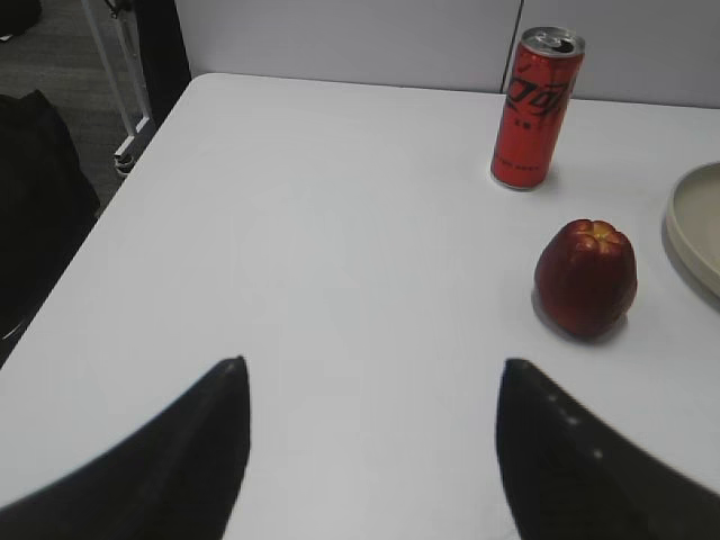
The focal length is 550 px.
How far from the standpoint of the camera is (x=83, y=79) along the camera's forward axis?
86.92 inches

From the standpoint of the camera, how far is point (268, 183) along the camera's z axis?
544 millimetres

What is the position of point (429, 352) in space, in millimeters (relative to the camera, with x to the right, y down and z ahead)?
(50, 73, 402)

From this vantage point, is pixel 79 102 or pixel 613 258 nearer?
pixel 613 258

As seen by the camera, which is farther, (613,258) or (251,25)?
(251,25)

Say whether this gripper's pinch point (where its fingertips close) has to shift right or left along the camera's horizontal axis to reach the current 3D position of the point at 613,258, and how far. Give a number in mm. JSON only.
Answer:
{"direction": "right", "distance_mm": 163}

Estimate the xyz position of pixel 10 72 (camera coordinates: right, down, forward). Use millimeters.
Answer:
(-1410, -723, 2252)

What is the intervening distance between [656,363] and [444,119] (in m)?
0.343

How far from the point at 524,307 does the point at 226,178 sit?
12.18 inches

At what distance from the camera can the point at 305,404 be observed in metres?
0.377

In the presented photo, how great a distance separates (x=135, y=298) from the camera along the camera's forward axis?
445 mm

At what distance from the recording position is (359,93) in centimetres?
66.6

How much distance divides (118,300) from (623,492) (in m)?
0.435

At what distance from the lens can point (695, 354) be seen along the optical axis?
15.59 inches

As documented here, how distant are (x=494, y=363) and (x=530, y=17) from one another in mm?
397

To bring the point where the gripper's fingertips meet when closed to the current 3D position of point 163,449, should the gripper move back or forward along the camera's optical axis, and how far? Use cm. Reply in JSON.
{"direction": "back", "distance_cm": 3.9}

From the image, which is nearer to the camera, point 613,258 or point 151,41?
point 613,258

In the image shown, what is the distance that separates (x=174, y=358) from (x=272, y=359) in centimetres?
7.2

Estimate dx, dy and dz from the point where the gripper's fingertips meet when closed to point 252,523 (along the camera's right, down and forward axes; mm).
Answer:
(-66, 124, 207)

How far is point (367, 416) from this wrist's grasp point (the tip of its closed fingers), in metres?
0.260

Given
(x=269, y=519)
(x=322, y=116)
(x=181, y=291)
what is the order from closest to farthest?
(x=269, y=519) → (x=181, y=291) → (x=322, y=116)

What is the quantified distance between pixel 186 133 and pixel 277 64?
15.6 cm

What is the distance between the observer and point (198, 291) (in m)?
0.448

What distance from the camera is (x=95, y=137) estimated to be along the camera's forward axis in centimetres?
193.3

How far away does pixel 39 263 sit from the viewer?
120.6cm

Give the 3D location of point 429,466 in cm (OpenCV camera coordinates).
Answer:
(4.3, 13.3, 34.6)

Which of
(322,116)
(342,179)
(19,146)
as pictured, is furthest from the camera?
(19,146)
